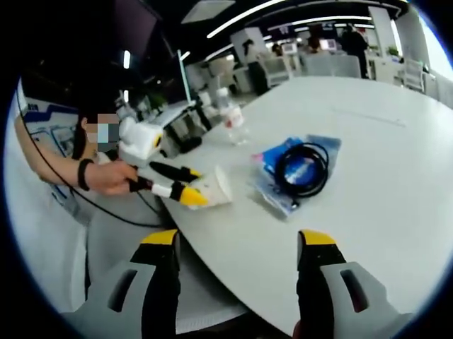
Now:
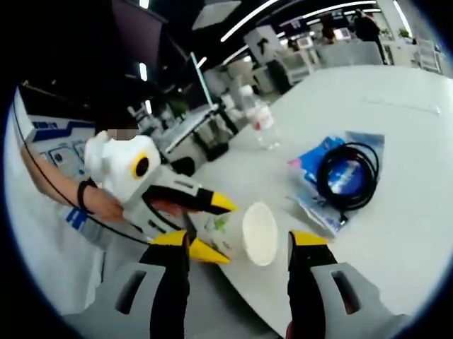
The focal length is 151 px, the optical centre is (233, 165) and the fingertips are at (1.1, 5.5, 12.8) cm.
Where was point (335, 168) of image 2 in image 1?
[292, 163]
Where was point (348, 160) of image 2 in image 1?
[305, 158]
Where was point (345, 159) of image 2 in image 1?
[302, 157]
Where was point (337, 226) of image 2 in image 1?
[290, 209]
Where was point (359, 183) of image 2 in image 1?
[311, 177]
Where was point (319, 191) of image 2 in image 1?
[276, 181]
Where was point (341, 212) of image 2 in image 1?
[293, 199]
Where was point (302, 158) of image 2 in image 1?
[265, 153]
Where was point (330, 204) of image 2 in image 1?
[285, 191]
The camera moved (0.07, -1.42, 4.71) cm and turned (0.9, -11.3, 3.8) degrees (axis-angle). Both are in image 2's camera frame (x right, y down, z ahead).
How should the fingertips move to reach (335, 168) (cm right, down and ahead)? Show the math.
In image 1: (292, 163)
Lens distortion: too large to triangulate
Estimated depth: about 20.0 cm
Right of the camera: about 16.3 cm
Down from the camera: about 0.5 cm
From the fingertips = (right, down, depth) - fingertips = (16.3, 0.5, 20.0) - (1.1, 5.5, 12.8) = (15.2, -5.0, 7.2) cm
Would closing now pinch that exact spot? no
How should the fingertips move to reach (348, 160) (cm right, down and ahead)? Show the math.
In image 1: (305, 158)
Lens distortion: too large to triangulate
Estimated depth: about 19.3 cm
Right of the camera: about 18.9 cm
Down from the camera: about -0.8 cm
From the fingertips = (right, down, depth) - fingertips = (18.9, -0.8, 19.3) - (1.1, 5.5, 12.8) = (17.8, -6.3, 6.5) cm
Would closing now pinch that exact spot? no
